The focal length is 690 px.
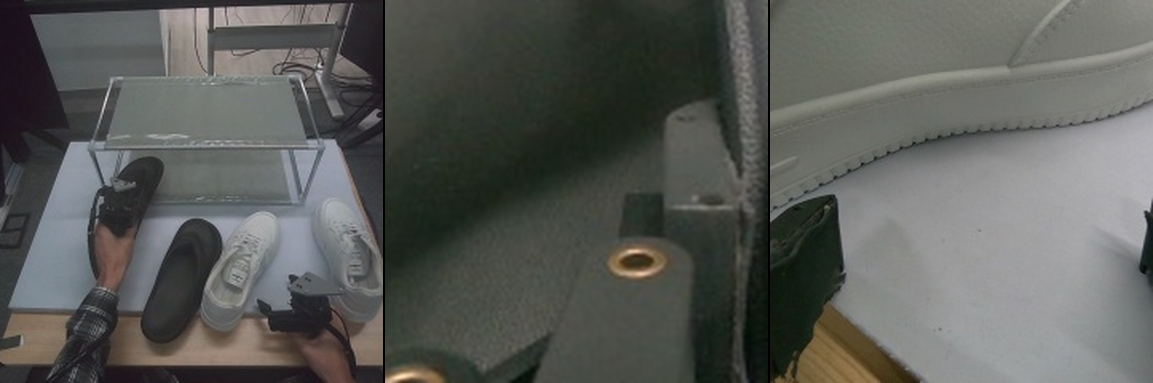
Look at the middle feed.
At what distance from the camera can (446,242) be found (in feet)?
0.469

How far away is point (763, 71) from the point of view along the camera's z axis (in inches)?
3.95

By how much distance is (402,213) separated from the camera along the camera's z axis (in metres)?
0.149

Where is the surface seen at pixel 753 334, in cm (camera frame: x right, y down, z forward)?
(2.4, 1.9, 9.1)

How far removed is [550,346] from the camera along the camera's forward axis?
6.6 cm

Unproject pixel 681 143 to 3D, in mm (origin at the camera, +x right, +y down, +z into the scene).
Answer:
(15, -7, 98)

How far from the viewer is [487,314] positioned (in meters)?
0.132

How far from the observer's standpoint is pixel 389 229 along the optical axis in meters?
0.147

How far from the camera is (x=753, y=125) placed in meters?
0.097

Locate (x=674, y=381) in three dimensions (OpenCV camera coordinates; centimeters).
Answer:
(0.9, 1.7, 6.0)

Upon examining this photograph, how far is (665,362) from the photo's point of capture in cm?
6.2

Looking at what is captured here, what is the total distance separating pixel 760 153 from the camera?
9.6 cm
